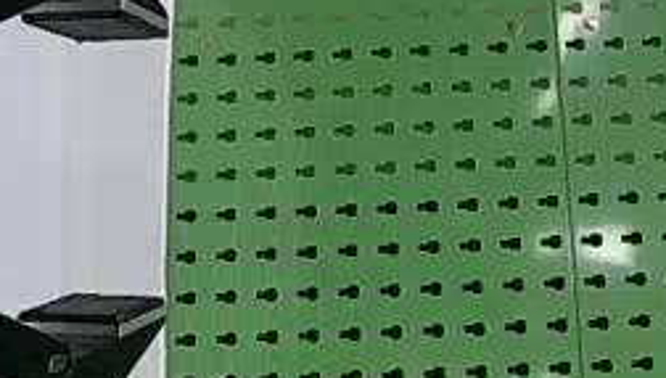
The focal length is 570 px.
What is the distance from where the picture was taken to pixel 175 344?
73.0 centimetres

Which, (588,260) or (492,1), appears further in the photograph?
(492,1)

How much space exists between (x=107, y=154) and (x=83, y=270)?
0.124m

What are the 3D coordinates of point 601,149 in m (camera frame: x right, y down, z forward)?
(0.339, -0.050, 0.683)

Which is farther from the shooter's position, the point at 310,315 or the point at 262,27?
the point at 262,27

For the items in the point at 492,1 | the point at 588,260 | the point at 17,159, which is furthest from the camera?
the point at 492,1

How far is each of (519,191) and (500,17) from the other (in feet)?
0.760

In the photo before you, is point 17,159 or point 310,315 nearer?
point 17,159

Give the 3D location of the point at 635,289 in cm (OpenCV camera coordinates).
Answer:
(37.0, 12.4, 66.0)

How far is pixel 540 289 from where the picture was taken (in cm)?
67.6

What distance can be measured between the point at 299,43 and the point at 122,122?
23.8 centimetres

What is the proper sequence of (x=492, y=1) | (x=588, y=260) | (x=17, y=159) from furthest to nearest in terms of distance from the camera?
(x=492, y=1) → (x=588, y=260) → (x=17, y=159)

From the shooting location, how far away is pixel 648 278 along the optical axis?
65.9 centimetres

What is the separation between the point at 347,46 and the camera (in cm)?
74.3

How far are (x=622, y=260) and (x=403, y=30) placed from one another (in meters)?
0.403

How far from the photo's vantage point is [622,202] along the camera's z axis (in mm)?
673

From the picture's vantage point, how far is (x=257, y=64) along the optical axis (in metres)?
0.756

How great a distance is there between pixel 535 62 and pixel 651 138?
0.177m

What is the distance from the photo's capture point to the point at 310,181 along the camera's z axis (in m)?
0.729

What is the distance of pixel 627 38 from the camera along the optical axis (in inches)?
27.29

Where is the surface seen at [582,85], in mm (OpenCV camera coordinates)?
(322, -133, 695)

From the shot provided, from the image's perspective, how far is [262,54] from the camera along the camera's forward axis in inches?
29.80

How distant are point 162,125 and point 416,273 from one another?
0.367 meters
